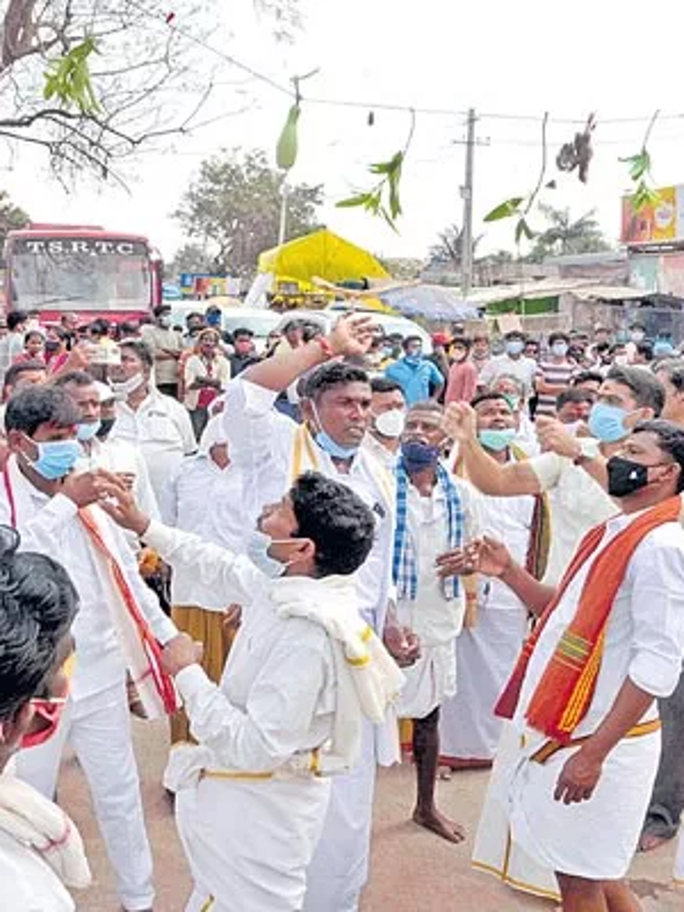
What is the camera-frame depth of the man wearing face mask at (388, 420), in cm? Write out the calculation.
Opposite edges: (391, 379), (381, 467)
Physical span across the view ≈ 36.2 cm
Apparent span = √((391 − 381)² + (467 − 379)²) = 89 px
Focal length ≈ 1190 px
Depth = focal length × physical span ÷ apparent span = 1190 × 36.2 ÷ 89 = 484.0 cm
